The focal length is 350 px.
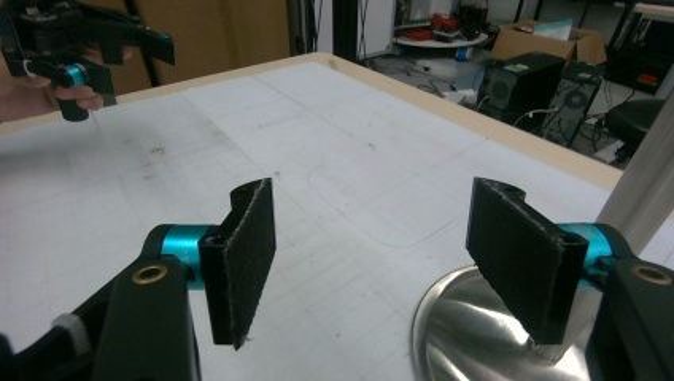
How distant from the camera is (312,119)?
1.553 feet

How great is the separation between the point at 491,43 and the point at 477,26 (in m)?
0.18

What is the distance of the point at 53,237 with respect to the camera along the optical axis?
29.7 centimetres

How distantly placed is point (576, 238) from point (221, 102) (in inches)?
20.69

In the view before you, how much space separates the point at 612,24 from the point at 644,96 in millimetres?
595

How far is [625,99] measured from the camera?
2.10 meters

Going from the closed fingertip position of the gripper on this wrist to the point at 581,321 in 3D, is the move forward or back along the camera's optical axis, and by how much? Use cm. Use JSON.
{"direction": "forward", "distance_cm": 6.3}

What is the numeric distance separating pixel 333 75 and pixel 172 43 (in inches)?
12.68

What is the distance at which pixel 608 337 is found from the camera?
6.3cm

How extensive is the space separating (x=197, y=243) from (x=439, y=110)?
47.7 cm

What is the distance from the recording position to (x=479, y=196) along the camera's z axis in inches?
4.03

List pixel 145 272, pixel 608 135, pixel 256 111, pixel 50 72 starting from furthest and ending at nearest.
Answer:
pixel 608 135 → pixel 256 111 → pixel 50 72 → pixel 145 272

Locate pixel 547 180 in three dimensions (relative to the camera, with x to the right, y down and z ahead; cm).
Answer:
(21.4, -1.0, 34.7)

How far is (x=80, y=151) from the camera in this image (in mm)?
415

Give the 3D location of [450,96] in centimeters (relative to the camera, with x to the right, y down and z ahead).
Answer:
(64.2, -53.0, 193.9)

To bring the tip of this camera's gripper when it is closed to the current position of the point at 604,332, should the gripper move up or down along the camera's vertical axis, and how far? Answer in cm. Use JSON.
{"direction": "down", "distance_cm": 2.0}

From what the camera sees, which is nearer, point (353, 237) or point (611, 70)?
point (353, 237)

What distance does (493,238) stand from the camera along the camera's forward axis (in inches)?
3.64

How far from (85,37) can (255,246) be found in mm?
367

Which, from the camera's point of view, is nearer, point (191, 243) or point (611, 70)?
point (191, 243)

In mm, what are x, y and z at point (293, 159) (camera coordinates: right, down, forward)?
(-49, -35, 392)

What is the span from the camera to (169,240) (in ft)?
0.24

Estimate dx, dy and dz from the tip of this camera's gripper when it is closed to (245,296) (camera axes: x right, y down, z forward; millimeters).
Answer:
(-29, 17, -35)

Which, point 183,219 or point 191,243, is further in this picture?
point 183,219

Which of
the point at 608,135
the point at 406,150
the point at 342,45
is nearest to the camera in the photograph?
the point at 406,150

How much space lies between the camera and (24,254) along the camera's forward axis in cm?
28.1

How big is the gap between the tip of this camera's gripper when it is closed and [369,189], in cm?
23.3
